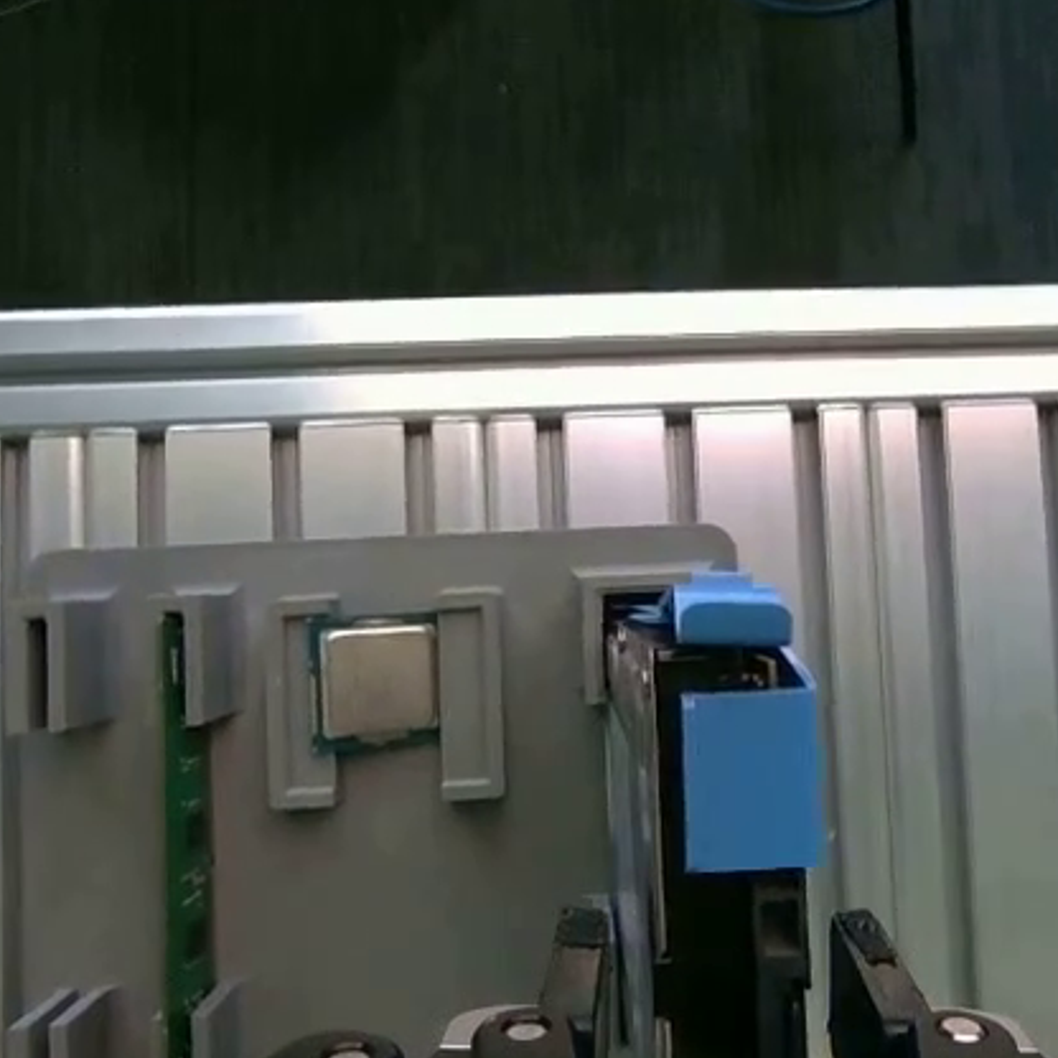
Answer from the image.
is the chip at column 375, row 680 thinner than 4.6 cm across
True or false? true
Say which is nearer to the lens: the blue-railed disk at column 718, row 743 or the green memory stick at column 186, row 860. the blue-railed disk
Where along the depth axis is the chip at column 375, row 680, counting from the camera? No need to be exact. 28 cm
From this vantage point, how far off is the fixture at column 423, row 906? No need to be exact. 29 cm
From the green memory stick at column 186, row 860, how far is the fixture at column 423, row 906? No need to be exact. 7 cm
